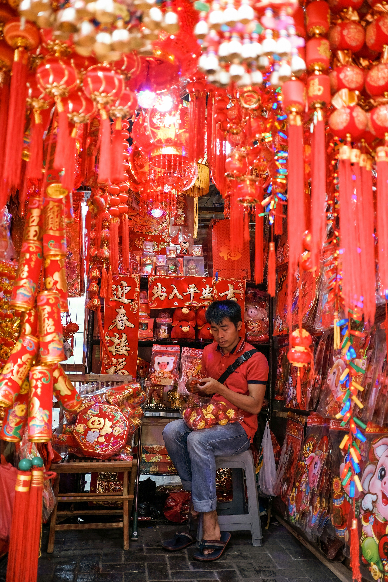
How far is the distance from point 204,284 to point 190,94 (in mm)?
2367

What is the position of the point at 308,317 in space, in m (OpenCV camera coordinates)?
(0.68, 0.16, 2.79)

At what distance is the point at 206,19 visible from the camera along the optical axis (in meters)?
1.11

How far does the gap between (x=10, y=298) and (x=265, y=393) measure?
246 cm

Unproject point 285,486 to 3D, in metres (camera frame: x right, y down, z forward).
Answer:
(0.60, 1.27, 3.07)

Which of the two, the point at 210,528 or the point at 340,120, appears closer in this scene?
the point at 340,120

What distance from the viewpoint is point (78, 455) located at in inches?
107

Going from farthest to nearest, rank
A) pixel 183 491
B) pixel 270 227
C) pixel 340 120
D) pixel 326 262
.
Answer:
1. pixel 183 491
2. pixel 270 227
3. pixel 326 262
4. pixel 340 120

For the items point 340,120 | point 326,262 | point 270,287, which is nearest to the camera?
point 340,120

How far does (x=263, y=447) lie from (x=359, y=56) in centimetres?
272

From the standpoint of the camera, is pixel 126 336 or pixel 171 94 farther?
pixel 126 336

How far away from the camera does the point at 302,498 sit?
2740 millimetres

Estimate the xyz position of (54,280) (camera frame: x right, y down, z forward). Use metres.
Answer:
(-0.46, -0.03, 1.54)

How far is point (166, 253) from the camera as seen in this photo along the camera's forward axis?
4.22 m

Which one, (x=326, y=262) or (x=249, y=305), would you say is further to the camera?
(x=249, y=305)

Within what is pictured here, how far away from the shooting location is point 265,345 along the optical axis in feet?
12.9

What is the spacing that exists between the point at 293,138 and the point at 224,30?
30cm

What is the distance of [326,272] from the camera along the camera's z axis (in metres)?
1.79

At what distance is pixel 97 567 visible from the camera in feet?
7.87

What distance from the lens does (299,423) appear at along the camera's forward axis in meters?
3.14

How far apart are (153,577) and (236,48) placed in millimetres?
2340

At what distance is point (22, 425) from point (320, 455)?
6.00ft

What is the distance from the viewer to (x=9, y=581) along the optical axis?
129 cm
